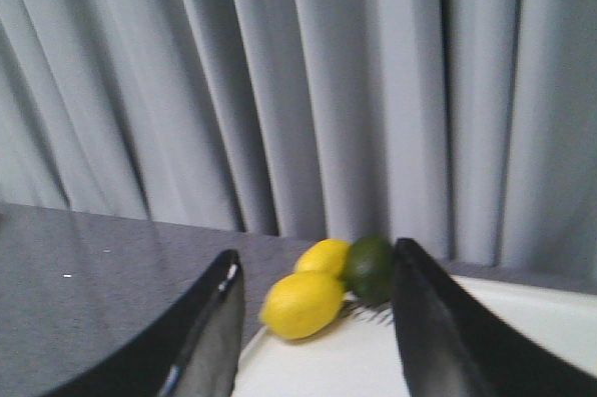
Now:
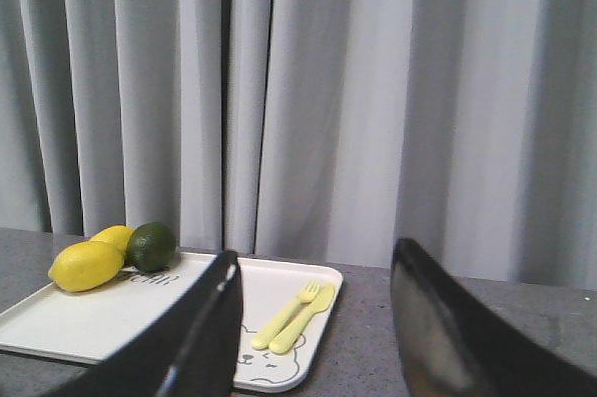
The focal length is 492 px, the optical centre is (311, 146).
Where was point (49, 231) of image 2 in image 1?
[243, 231]
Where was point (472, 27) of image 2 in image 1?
out of view
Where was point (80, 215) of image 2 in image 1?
[272, 210]
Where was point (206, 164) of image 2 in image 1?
[426, 153]
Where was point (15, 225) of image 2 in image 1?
[208, 224]
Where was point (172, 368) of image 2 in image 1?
on the gripper
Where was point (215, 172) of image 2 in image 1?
[438, 161]
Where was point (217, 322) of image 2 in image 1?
on the gripper
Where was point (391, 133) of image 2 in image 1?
out of view
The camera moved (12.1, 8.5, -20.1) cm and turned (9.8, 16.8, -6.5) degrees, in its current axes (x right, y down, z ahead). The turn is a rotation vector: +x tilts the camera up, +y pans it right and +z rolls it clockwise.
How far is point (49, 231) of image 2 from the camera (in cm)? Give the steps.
Match in image 1: (243, 231)
Lens distortion: small
With the camera's turn undone = (243, 231) rotated by (-9.8, -16.8, 6.5) degrees = (61, 316)
Shift in y = 316 - 231 = 85 px
Pixels from centre = 316 - 146 = 170 px
Depth = (focal length * move down - pixels from centre * move ahead) / shift = (492 * 8.5 - 170 * (-20.1)) / 85 = (4182 - (-3417)) / 85 = 7599 / 85 = 89.4 cm
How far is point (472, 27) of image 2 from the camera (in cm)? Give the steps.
Match in image 1: out of view, so can't triangulate
Depth by eye: about 71.5 cm
